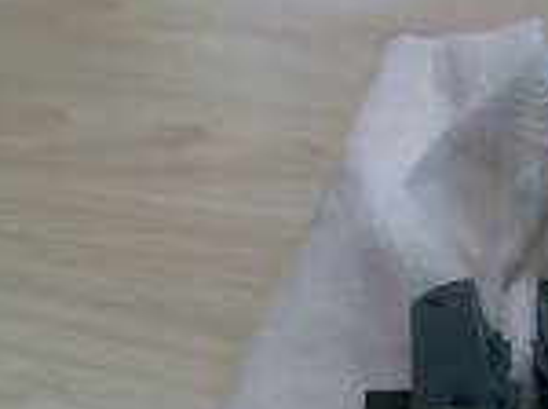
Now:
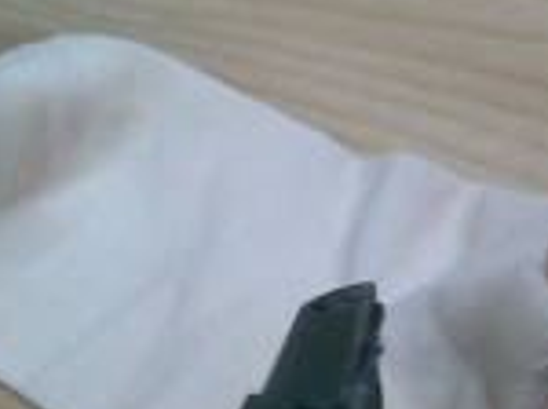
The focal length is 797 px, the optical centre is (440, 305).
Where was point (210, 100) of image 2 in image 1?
out of view
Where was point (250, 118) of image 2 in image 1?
out of view
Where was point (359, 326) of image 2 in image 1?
on the gripper
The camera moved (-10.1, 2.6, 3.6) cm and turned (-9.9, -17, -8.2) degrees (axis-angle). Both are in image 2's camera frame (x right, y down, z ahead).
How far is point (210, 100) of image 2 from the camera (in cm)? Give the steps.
Same point in image 1: out of view, so can't triangulate
Depth ~ 18.8 cm
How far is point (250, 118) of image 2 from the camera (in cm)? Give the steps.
Same point in image 1: out of view, so can't triangulate
Depth ~ 18.4 cm
